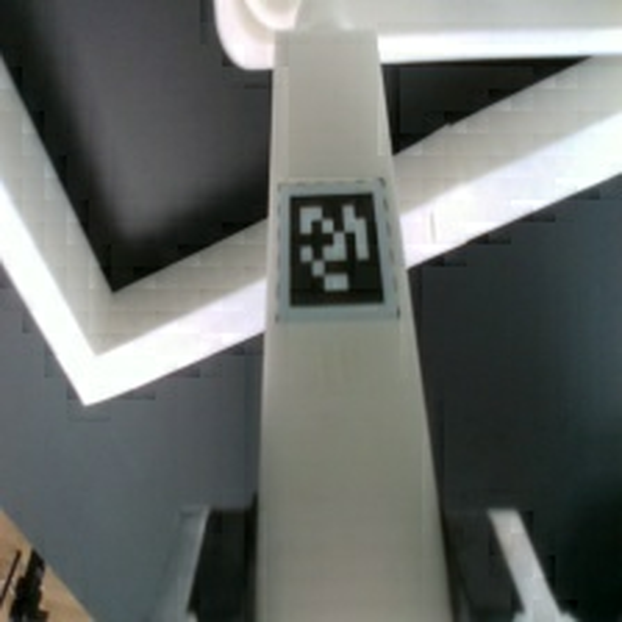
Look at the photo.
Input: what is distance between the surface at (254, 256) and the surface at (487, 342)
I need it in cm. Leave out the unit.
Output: 16.1
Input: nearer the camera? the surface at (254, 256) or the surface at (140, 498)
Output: surface at (254, 256)
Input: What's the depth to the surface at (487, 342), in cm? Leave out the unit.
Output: 29.5
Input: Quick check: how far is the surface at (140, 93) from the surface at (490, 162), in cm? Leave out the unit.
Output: 17.2
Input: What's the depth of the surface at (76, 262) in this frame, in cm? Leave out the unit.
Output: 24.0
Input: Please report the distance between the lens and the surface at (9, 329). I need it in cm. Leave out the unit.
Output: 27.8
